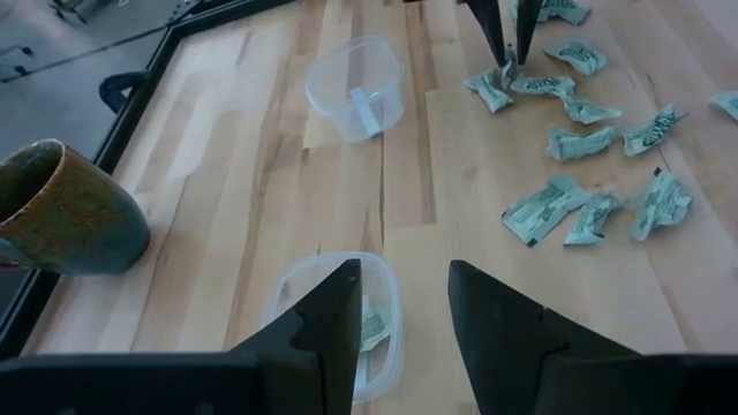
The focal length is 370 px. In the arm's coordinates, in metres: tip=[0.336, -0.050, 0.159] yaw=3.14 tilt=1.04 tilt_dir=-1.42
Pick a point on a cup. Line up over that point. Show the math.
Cup: at (73, 223)
Spot straight below the gripper: (453, 392)
Gap right in the picture: about -0.277 m
Gap up in the picture: about 0.125 m
Picture right, in the arm's axes = (cos(yaw), sin(yaw)) = (cos(3.14), sin(3.14)) = (-1.000, 0.002)
Picture up, in the arm's axes = (-sin(yaw), cos(yaw)) = (-0.002, -1.000)
Move = gap right * picture right + gap up * picture up = -0.277 * (-1.000, 0.002) + 0.125 * (-0.002, -1.000) = (0.277, -0.126) m
Goal = tip + move = (0.336, -0.050) + (0.277, -0.126) = (0.613, -0.176) m
Distance to move = sqrt(0.277^2 + (-0.126)^2) = 0.304 m
Lined up already (within 0.02 m)? 0.304 >= 0.02, so no
